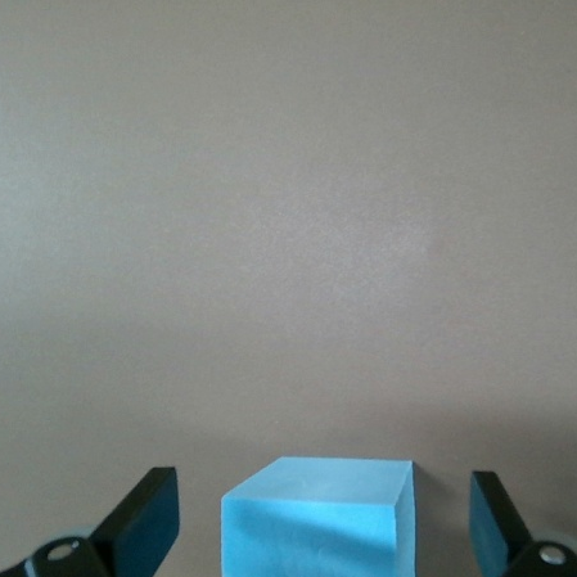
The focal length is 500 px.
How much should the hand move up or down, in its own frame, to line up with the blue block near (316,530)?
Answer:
down 15 mm
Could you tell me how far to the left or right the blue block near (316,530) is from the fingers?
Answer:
left 4 mm
